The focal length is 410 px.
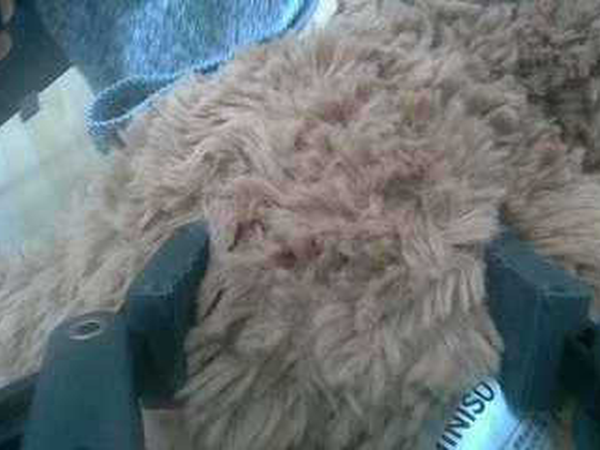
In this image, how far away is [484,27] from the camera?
0.097 m

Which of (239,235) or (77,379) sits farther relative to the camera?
(239,235)

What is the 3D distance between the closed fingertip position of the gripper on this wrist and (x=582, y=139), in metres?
0.077

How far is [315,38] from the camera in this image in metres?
0.098

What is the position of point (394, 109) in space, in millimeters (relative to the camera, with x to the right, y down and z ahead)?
(20, -25, 87)

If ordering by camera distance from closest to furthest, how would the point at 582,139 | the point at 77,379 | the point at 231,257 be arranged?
the point at 77,379, the point at 231,257, the point at 582,139

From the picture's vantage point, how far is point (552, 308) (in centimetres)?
6.7

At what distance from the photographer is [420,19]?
97mm

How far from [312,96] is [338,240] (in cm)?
3.4

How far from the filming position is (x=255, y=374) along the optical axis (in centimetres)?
7.4

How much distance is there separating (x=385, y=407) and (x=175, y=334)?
0.039 m

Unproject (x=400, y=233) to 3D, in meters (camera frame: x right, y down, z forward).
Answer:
(0.019, 0.002, 0.077)

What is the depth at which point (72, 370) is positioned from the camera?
0.194 feet

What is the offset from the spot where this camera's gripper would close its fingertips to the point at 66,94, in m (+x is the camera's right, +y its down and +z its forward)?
(-0.220, -0.124, 0.253)

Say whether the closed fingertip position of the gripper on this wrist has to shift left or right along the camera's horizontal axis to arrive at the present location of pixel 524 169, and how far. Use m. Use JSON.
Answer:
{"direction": "right", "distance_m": 0.041}

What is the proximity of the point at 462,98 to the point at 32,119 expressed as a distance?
1.310ft

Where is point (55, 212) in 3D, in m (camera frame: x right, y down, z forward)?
(-0.166, -0.008, 0.276)

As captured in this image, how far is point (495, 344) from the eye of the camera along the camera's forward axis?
7.5cm

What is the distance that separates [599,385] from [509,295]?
0.019 m

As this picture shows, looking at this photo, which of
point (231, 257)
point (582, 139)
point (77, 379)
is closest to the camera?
point (77, 379)

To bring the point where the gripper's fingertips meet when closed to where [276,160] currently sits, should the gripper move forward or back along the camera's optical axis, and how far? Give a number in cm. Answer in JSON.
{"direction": "back", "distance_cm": 2.8}

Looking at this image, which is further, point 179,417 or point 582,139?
point 582,139

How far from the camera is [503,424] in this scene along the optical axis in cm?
7.4

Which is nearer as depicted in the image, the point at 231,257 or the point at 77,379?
the point at 77,379

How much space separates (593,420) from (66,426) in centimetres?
7.8

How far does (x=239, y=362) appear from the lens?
0.074 meters

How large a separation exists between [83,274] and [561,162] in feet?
0.375
